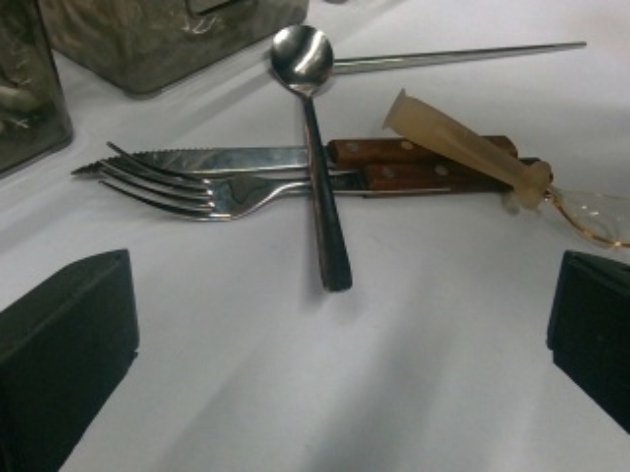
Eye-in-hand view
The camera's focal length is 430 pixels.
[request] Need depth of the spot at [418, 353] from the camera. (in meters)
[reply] Approximately 0.147 meters.
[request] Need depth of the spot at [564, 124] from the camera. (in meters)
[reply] Approximately 0.263 meters.
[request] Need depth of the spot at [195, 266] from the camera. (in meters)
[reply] Approximately 0.153 meters.
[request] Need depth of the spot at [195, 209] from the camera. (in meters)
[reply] Approximately 0.166 meters.
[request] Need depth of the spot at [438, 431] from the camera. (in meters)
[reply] Approximately 0.131 meters.
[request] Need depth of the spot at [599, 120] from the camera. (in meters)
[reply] Approximately 0.273 meters.
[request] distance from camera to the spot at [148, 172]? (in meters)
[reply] Approximately 0.172 meters.
